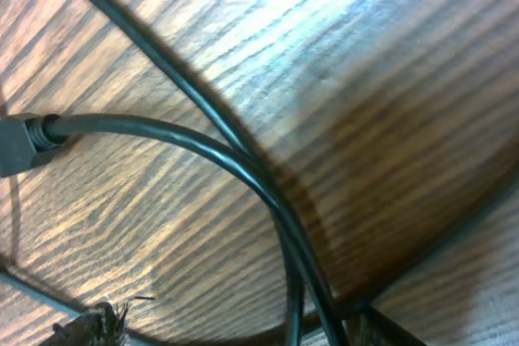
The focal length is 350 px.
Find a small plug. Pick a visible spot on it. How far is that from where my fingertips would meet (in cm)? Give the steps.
Where the fingertips would meet: at (241, 323), depth ~ 9.5 cm
Small plug: at (17, 147), depth ~ 10.4 cm
Forward = object depth - fingertip depth = 10.4 - 9.5 = 0.9 cm
Right of the fingertips ~ -6.7 cm
Down from the fingertips ~ -4.9 cm
Total distance = sqrt(forward**2 + right**2 + down**2) = sqrt(0.9**2 + (-6.7)**2 + (-4.9)**2) = 8.3 cm
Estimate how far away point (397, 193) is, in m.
0.09
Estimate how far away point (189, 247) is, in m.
0.11
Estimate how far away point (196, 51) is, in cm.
9.0
